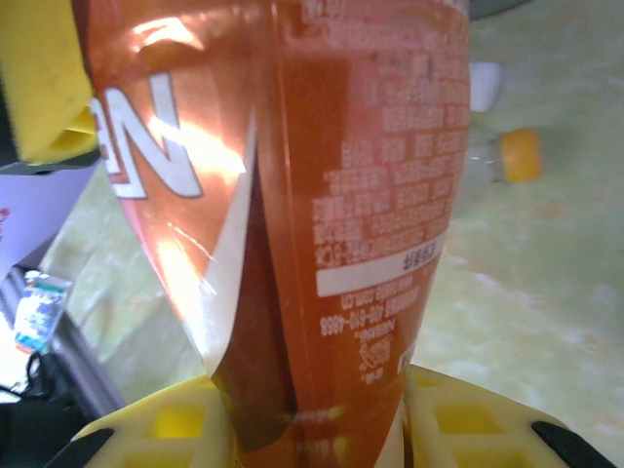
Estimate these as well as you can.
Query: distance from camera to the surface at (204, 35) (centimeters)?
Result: 4.3
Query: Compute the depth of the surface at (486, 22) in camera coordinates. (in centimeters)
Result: 29.4
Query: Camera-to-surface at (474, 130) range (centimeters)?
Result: 27.0
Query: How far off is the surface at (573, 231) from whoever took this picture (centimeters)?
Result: 22.0
